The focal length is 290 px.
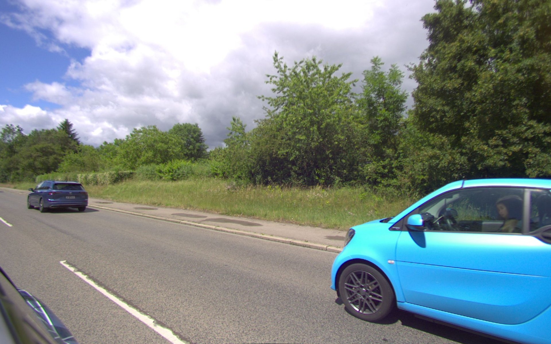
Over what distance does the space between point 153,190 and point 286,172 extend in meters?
12.5

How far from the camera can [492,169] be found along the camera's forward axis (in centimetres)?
937

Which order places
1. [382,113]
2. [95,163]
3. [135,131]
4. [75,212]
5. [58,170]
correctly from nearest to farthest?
1. [382,113]
2. [75,212]
3. [135,131]
4. [95,163]
5. [58,170]

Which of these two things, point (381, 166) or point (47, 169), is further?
point (47, 169)

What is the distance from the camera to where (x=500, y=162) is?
25.0ft

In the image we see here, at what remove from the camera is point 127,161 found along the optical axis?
38808mm

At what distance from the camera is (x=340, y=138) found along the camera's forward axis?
1296 cm

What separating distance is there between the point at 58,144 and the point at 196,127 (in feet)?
95.2

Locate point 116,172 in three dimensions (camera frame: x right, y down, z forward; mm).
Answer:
(-17278, 146, 31896)

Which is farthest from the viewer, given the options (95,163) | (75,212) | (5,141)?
(5,141)

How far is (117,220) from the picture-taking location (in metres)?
11.1

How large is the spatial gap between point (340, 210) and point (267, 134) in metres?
6.75

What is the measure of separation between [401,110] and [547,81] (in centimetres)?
446

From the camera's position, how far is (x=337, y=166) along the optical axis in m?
14.7

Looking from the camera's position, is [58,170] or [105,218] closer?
[105,218]

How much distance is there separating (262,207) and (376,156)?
5408 mm

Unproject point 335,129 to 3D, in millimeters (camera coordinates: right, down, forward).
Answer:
(3210, -2020, 14256)

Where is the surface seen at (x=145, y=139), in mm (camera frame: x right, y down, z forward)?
(-16678, -4102, 38010)

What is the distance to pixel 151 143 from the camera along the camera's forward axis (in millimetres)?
36644

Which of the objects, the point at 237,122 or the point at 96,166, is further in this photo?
the point at 96,166

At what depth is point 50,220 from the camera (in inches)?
413

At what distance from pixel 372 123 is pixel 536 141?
6.08 metres

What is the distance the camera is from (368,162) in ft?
42.7
